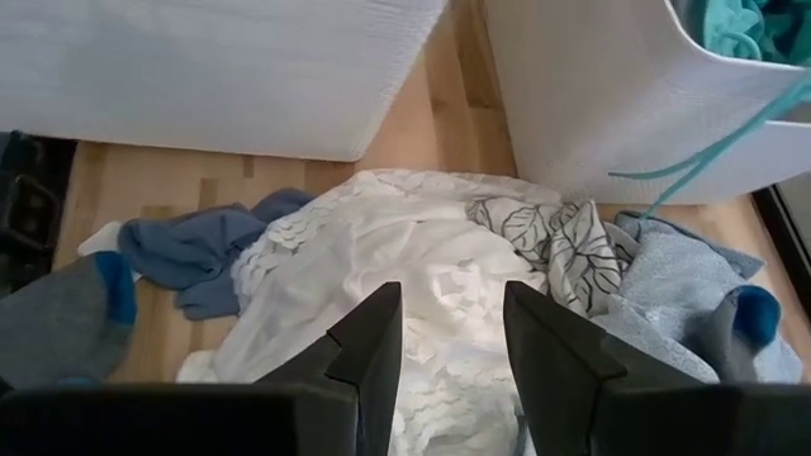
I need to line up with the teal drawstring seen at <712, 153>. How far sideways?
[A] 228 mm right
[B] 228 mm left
[A] 228 mm right

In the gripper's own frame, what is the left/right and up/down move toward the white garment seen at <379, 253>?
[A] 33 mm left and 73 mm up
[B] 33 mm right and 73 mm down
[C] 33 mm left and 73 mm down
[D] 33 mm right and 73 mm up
[C] 33 mm left and 73 mm down

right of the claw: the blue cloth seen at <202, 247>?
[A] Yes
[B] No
[B] No

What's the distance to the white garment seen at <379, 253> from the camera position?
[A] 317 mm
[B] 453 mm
[A] 317 mm

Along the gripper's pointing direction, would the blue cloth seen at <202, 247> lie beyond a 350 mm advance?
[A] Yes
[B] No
[B] No

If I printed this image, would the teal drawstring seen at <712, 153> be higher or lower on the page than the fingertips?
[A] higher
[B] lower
[A] higher

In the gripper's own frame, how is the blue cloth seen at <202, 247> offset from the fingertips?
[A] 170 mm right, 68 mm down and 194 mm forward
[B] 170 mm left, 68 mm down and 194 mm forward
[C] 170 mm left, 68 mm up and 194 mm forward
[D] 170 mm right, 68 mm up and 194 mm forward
[B] 170 mm left, 68 mm down and 194 mm forward

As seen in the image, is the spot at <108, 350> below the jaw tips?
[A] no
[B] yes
[B] yes

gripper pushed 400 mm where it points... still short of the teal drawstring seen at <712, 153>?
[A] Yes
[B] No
[B] No

